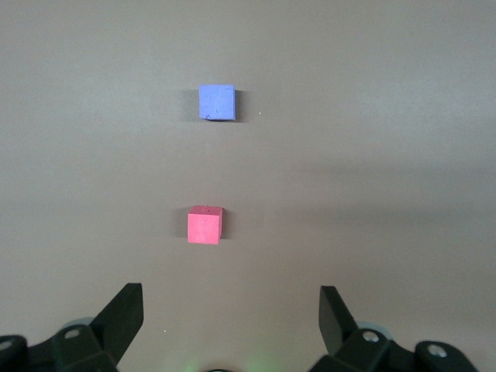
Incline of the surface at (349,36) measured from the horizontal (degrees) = 0
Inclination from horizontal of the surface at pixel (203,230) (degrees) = 5
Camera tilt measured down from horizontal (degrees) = 79
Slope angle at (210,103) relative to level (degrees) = 1
